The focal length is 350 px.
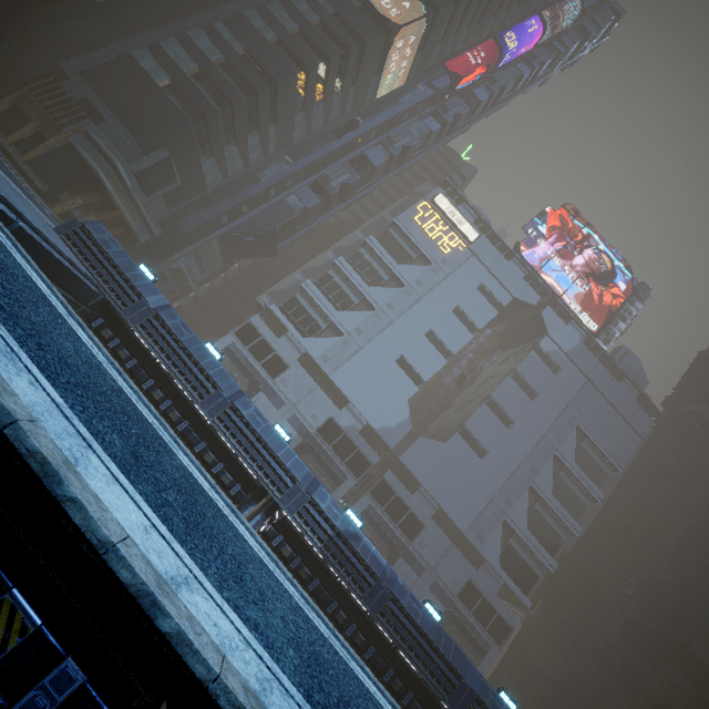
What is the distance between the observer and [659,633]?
35750 mm

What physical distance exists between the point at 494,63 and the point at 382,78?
1016 inches

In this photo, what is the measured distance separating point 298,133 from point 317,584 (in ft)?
149

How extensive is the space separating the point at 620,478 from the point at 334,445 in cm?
4524

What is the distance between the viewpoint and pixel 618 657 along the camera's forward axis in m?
36.6

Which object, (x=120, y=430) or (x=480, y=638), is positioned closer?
(x=120, y=430)

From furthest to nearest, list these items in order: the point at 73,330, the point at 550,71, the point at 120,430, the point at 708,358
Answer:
the point at 550,71 > the point at 708,358 > the point at 73,330 > the point at 120,430

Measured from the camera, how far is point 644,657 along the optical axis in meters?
35.9

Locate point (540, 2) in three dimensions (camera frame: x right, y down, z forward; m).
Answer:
(30.20, -57.24, 57.69)

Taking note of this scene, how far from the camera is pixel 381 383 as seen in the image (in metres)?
46.6

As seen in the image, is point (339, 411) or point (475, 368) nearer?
point (339, 411)

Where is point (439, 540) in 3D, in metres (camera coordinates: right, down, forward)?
(10.33, 22.62, 43.22)

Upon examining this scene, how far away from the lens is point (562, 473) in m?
49.6

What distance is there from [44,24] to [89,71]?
11.3 feet

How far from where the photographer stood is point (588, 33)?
67500mm

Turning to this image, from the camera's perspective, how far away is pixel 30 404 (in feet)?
10.6

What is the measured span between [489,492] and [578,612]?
18082 mm

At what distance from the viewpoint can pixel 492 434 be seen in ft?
158

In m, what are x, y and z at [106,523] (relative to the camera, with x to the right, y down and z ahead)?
(-1.97, 1.34, 2.81)

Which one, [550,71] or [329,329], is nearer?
[329,329]

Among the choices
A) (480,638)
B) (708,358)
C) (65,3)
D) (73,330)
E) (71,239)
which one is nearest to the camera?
(73,330)

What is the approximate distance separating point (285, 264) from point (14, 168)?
1571 inches

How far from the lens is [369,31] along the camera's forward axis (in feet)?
126
